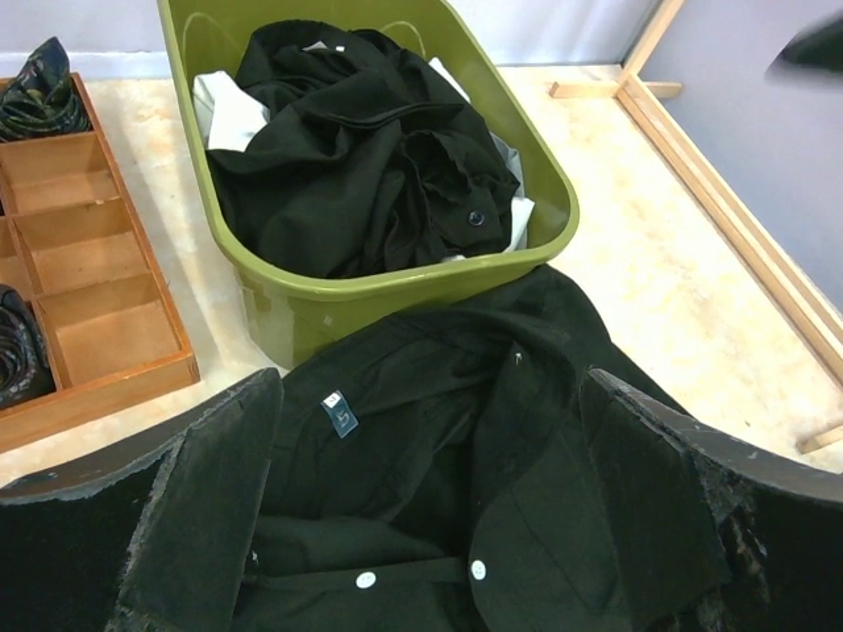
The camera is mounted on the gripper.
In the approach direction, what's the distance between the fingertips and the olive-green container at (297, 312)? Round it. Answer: About 14 centimetres
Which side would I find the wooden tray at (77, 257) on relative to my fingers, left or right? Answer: Left
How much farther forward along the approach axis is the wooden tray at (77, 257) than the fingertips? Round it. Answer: About 25 centimetres
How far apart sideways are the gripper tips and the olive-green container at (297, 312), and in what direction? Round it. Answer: 9 centimetres left
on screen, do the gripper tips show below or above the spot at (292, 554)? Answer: Above
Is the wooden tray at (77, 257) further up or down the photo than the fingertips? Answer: Up
